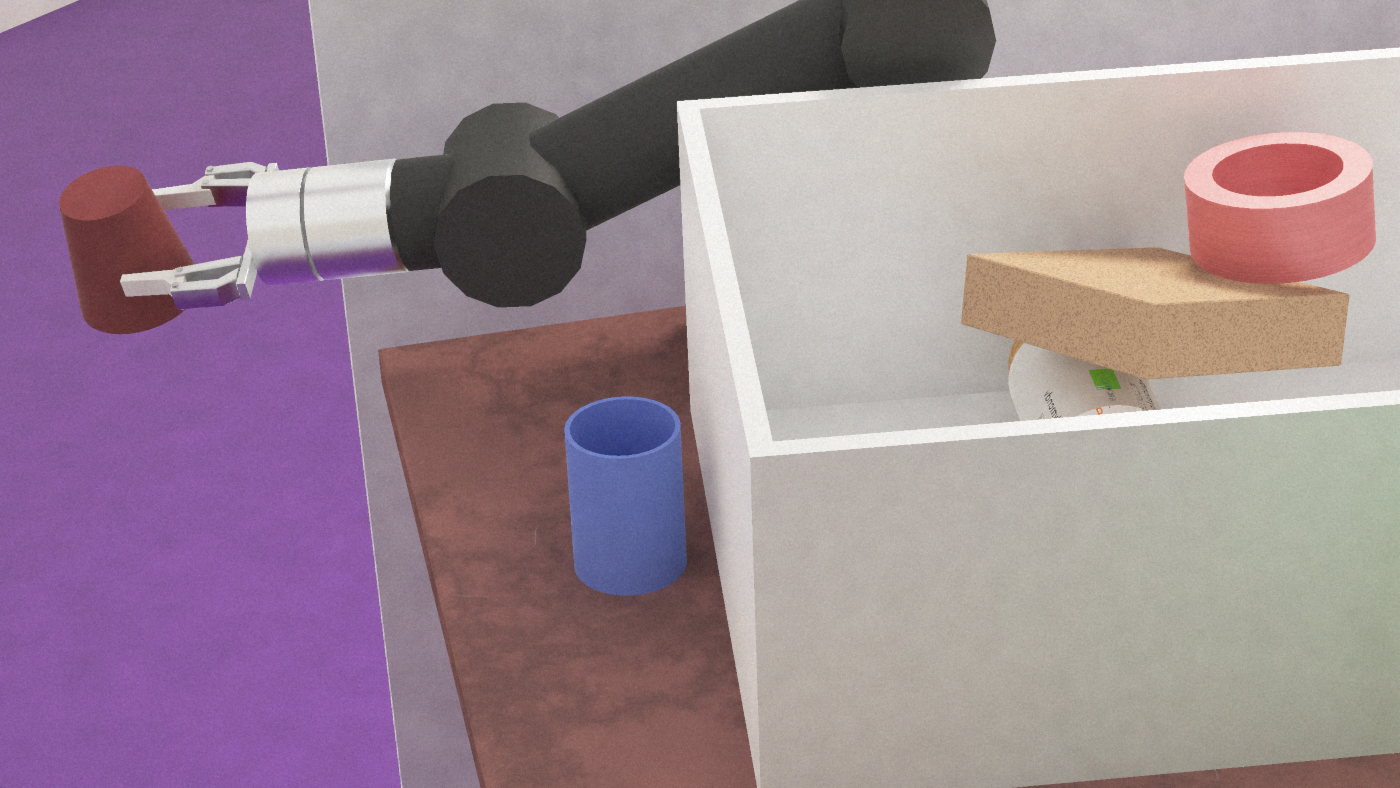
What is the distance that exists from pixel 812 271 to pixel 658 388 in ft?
0.484

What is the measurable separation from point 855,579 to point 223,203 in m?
0.636

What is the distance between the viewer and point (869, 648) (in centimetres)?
141.3

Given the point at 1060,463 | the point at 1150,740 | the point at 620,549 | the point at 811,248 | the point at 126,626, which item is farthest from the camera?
the point at 126,626

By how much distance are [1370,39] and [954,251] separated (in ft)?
1.744

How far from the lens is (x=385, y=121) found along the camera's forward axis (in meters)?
1.962

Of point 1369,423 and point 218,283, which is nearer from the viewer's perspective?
point 1369,423

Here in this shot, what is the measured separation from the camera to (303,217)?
1761mm

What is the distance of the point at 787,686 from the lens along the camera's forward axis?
1.421 meters

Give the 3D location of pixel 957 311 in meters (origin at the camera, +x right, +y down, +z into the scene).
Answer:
(0.163, -0.052, 1.767)

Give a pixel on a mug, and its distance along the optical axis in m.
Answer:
[626, 495], 1.593 m

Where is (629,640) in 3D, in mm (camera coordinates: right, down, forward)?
(-40, 141, 1592)

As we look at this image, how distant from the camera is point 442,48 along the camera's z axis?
76.52 inches

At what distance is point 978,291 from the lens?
164.8cm

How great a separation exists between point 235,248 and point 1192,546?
272.2cm

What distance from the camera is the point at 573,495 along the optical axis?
1.615 metres

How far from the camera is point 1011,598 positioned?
55.32 inches

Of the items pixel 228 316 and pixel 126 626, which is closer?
pixel 126 626
